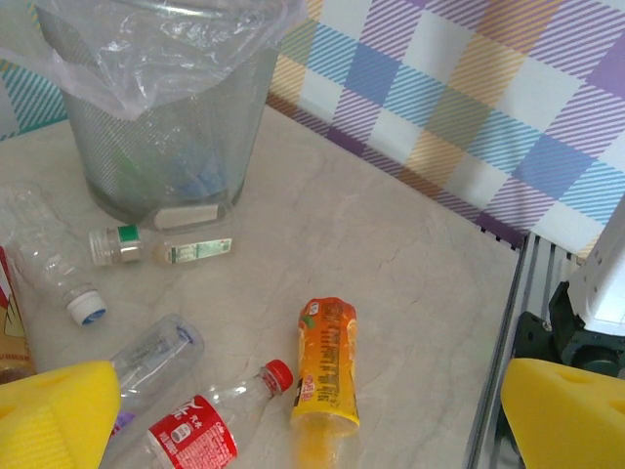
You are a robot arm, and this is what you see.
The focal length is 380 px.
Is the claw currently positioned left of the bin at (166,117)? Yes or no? no
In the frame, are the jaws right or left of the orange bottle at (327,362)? left
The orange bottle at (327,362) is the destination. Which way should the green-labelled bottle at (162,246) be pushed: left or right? right
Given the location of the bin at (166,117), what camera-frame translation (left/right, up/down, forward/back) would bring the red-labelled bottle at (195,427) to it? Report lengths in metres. left 0.053 / up 0.265 / forward 0.084
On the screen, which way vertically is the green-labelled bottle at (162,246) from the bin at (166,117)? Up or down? down
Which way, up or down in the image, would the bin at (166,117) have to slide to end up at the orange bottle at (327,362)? down
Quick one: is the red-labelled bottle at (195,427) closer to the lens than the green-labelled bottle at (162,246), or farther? closer
